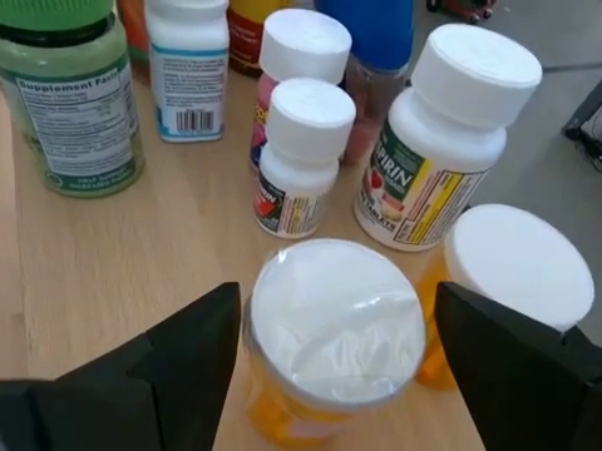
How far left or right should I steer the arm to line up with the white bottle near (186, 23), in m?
Left: 0.060 meters.
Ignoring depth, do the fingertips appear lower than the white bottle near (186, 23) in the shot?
Yes.
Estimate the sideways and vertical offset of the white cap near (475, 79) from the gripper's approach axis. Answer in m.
Right: 0.048 meters, then up: 0.055 meters.
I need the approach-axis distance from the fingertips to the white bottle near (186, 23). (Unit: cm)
Around 10.0 centimeters.
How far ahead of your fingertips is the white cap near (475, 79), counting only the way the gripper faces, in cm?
Around 4.6 centimeters.
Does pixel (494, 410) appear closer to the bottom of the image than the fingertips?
Yes.
